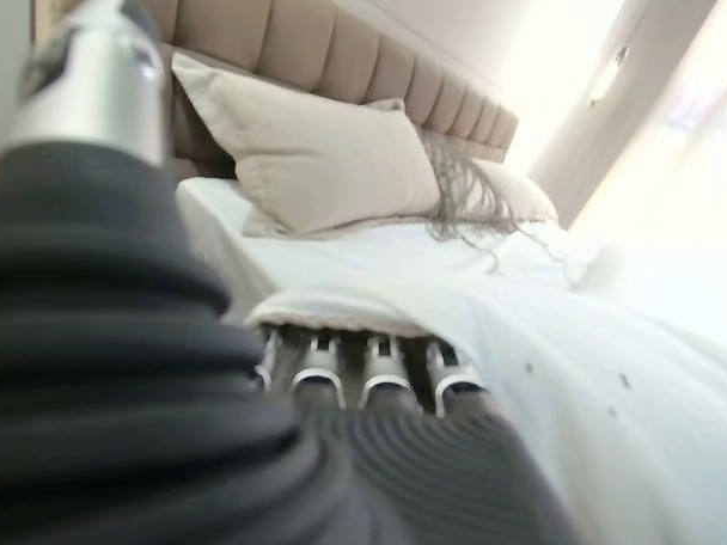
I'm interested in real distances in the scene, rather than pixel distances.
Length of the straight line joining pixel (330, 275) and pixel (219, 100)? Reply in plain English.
I get 16.1 in.
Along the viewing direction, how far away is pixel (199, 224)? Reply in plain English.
Its depth is about 24.2 in.
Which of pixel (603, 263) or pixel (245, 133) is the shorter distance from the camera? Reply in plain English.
Pixel (245, 133) is closest.
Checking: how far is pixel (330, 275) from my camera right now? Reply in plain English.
I'd estimate 21.4 in.
